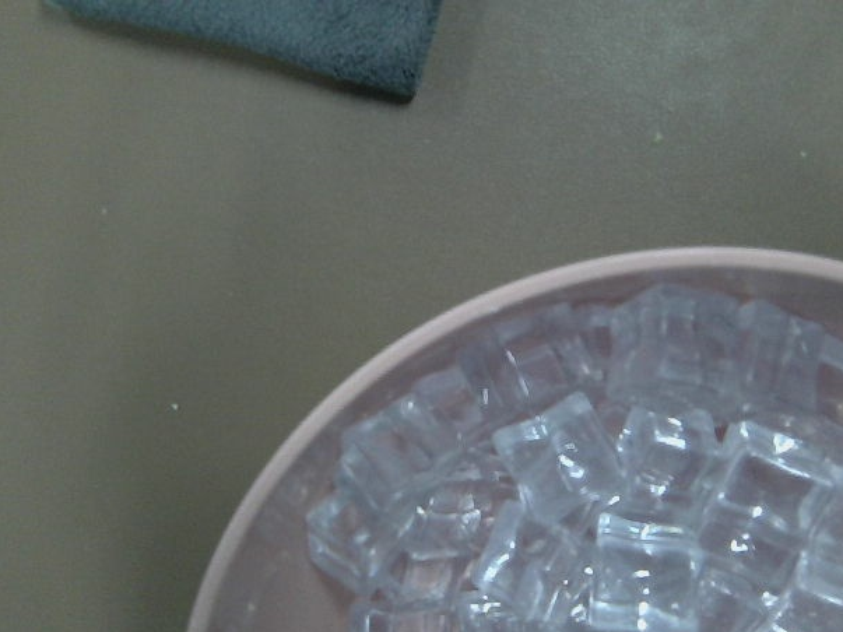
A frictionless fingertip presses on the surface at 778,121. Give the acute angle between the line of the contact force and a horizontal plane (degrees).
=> 90
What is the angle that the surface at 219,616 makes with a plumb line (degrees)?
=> 16
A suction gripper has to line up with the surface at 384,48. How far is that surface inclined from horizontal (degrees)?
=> 5
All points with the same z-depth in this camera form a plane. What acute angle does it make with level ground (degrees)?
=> 6
